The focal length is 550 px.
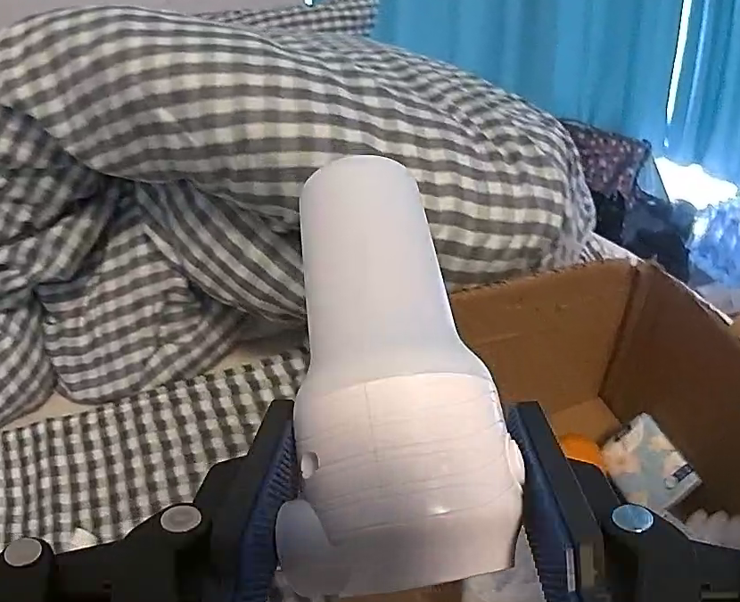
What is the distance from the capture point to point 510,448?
10.0 centimetres

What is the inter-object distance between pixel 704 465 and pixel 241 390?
392 millimetres

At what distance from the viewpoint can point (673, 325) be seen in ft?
1.147

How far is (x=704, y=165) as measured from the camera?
198.4 cm

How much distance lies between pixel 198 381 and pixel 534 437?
43.5 cm

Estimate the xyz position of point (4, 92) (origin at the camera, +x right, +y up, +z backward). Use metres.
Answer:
(-0.266, 0.144, -0.311)

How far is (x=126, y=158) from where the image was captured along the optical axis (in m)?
0.355

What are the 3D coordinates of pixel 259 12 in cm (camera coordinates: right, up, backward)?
(-18.4, 46.3, -79.2)

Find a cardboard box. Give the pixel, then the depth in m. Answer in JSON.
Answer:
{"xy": [675, 343], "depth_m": 0.351}

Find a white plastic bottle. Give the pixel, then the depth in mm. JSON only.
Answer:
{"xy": [390, 379], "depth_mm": 97}

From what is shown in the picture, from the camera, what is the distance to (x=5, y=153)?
34.2 cm

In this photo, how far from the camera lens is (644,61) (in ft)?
5.946

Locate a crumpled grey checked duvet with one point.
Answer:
(113,182)

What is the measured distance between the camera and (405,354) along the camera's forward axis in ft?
0.335

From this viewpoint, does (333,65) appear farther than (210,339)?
No

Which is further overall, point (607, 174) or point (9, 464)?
point (607, 174)

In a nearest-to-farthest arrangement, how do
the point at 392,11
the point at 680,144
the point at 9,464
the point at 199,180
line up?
the point at 199,180, the point at 9,464, the point at 392,11, the point at 680,144

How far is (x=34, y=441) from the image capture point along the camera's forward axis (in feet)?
1.452

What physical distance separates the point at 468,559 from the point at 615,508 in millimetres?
27

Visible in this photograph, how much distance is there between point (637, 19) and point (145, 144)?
6.544 ft
